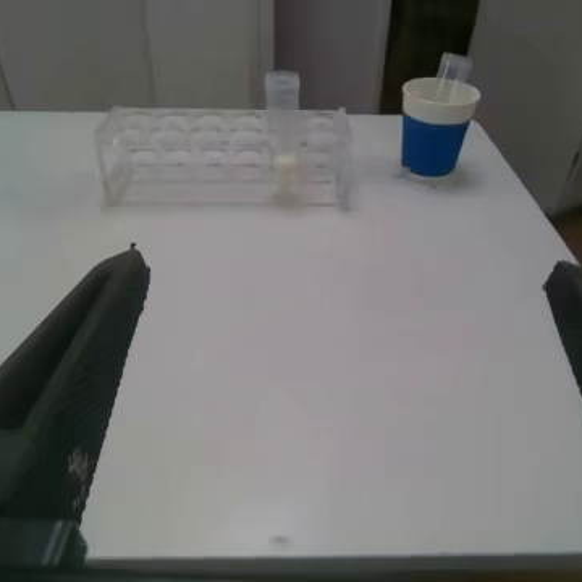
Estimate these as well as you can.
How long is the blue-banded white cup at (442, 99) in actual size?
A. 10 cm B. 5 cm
A.
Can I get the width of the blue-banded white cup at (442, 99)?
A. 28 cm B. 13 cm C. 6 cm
C.
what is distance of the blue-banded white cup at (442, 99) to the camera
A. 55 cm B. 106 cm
A.
